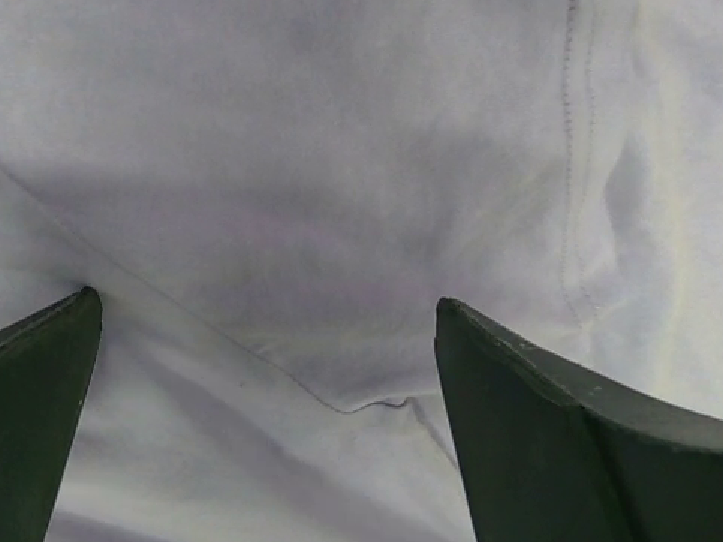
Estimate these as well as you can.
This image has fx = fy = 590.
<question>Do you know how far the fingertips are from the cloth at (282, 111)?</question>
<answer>Distance is 2.0in.</answer>
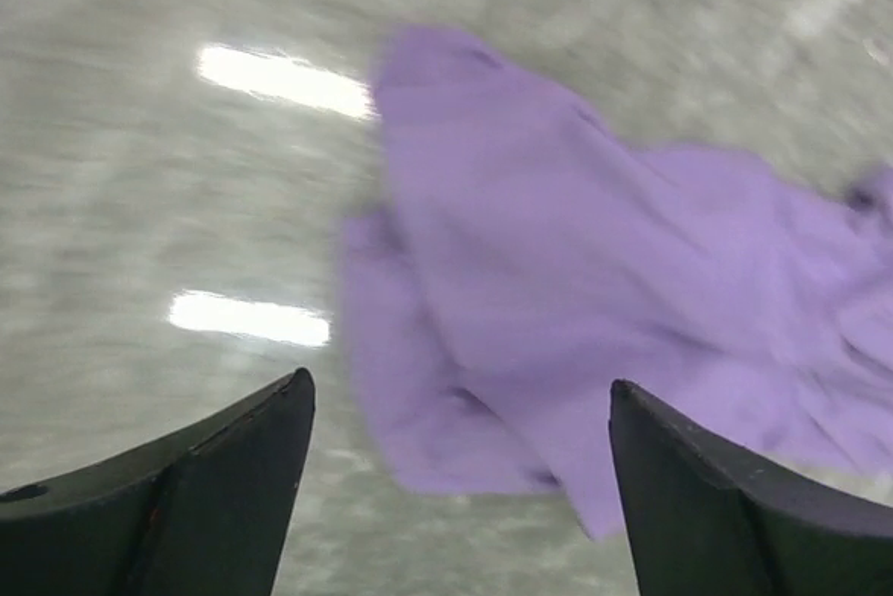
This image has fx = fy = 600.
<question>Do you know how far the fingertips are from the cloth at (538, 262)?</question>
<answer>Distance is 7.7in.</answer>
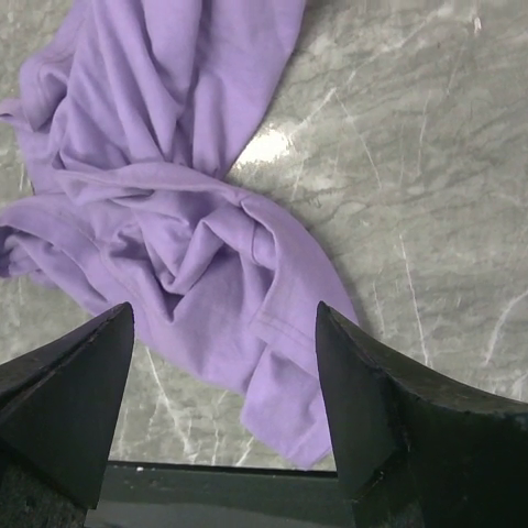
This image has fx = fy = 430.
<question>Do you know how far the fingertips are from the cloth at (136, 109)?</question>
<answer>Distance is 7.1in.</answer>
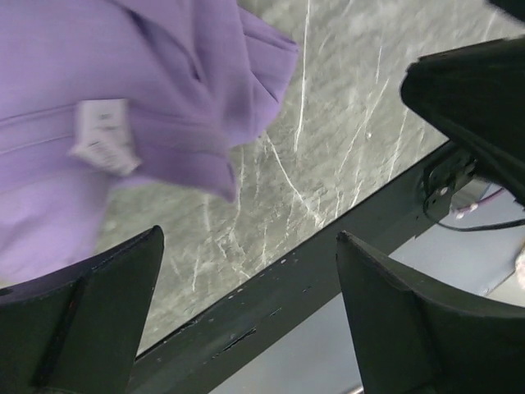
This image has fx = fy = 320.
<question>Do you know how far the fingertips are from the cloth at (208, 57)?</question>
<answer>Distance is 4.0in.</answer>
